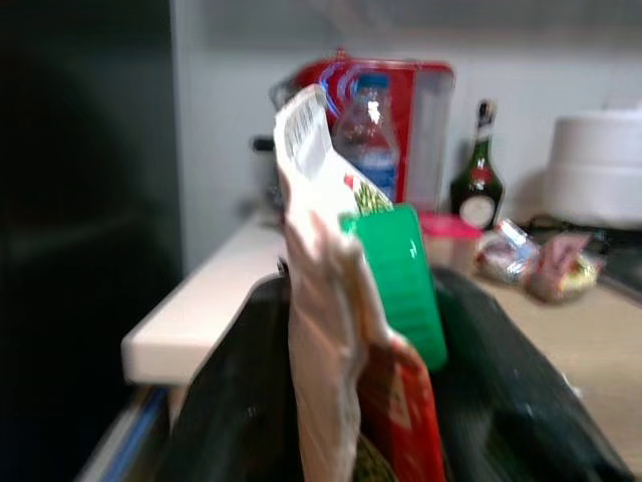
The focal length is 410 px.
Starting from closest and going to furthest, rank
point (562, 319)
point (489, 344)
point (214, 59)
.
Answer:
point (489, 344) → point (562, 319) → point (214, 59)

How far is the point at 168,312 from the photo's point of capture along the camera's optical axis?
35.7cm

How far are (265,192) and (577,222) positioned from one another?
555 mm

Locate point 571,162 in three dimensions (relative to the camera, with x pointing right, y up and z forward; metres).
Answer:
(0.386, 0.122, 0.636)

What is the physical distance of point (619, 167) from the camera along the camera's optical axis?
58.4 cm

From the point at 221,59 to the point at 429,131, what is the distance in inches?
17.55

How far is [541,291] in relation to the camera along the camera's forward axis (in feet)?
1.366

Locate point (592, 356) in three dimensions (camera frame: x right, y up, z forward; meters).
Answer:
(0.213, -0.093, 0.324)

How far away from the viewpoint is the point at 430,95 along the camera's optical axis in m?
0.610

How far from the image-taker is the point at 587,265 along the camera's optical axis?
42.4cm

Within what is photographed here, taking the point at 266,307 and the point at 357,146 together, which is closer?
the point at 266,307

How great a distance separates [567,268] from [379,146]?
0.228 m

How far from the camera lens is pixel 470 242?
420 mm

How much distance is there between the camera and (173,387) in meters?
0.339

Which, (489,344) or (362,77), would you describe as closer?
(489,344)

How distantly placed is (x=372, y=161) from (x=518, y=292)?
212mm

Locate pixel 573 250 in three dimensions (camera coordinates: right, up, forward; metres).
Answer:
(0.256, -0.011, 0.418)

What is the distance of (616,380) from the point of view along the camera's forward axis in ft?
1.010

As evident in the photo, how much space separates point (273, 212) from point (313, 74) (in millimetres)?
286

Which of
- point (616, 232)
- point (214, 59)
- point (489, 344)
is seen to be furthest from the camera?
point (214, 59)

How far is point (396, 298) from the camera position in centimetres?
6.5

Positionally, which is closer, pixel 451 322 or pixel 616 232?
pixel 451 322

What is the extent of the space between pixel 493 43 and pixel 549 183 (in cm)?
31.2
